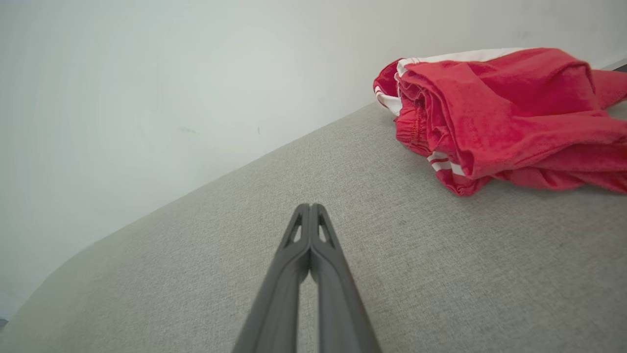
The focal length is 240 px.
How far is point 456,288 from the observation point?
5.87 inches

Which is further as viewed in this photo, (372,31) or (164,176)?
(164,176)

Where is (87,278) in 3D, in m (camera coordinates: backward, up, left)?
(-0.388, -0.169, 0.378)

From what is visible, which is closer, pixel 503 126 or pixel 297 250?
pixel 297 250

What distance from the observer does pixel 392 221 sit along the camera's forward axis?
20.2 cm

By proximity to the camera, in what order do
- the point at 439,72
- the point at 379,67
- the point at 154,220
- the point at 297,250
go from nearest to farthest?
the point at 297,250
the point at 439,72
the point at 154,220
the point at 379,67

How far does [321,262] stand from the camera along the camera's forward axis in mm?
73

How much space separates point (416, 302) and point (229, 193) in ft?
0.967

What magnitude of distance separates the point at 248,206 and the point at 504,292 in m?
0.258

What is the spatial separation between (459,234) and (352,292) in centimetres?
14.6

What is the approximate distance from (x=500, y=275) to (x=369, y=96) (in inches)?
21.11

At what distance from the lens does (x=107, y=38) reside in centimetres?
49.2

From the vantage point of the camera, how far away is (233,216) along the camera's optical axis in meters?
0.303

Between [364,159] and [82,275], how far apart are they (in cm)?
53.3

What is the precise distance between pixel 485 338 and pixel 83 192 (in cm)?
93.9

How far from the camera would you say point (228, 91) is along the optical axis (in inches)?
22.70

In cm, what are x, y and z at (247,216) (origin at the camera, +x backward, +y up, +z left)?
(-28.9, -4.7, 7.9)

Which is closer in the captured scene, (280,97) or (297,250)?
(297,250)

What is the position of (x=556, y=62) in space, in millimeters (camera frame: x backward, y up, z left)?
(-171, 86, -182)

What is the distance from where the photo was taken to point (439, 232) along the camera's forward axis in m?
0.179

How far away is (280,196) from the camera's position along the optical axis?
0.293 metres

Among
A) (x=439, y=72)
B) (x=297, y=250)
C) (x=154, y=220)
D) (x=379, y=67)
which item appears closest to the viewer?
(x=297, y=250)

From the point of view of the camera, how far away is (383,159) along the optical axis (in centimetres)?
26.8
